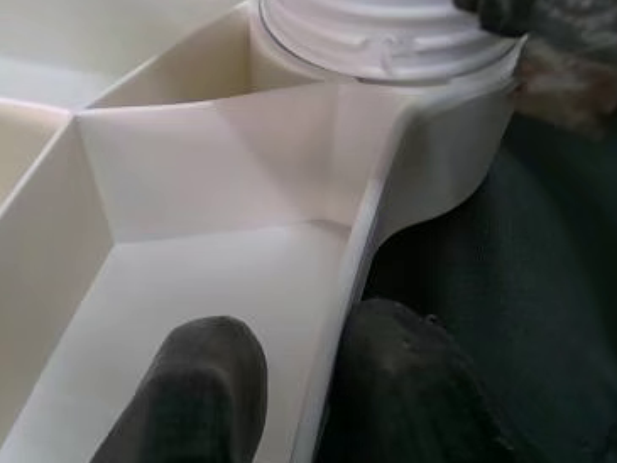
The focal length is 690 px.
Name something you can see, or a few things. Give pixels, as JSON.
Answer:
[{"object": "corner socket", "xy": [433, 166]}]

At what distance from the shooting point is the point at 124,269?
166mm

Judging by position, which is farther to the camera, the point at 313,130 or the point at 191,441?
the point at 313,130

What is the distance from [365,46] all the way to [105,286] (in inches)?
3.20

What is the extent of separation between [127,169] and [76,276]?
0.03 m

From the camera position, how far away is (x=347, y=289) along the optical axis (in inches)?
4.37

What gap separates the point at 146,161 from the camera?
0.16m

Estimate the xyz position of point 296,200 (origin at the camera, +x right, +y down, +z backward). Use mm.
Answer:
(-3, -8, -171)

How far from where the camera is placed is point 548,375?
6.02 inches

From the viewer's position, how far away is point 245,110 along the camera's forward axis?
0.16m

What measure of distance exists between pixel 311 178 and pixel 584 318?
0.07 metres

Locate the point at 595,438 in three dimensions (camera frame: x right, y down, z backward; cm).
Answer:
(5.8, 4.2, -14.3)

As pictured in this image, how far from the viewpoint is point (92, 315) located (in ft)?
0.51

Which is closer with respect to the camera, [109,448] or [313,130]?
[109,448]

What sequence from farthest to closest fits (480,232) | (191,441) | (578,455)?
(480,232) > (578,455) > (191,441)

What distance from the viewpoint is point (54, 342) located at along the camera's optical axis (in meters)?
0.15

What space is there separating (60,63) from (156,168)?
3.38 inches

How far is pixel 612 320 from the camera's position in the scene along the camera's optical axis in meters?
0.16
